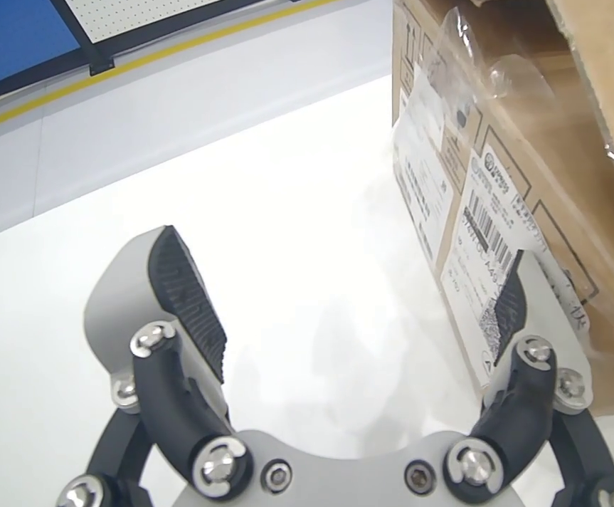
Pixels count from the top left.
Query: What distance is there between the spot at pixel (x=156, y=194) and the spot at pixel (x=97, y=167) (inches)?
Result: 54.4 inches
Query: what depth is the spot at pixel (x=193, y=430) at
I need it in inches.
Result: 2.8 inches
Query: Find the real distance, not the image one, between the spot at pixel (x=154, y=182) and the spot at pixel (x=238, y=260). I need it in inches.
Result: 5.8 inches
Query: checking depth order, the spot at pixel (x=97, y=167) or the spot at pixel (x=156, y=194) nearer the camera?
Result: the spot at pixel (x=156, y=194)
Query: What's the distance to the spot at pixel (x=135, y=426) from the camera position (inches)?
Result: 3.4 inches
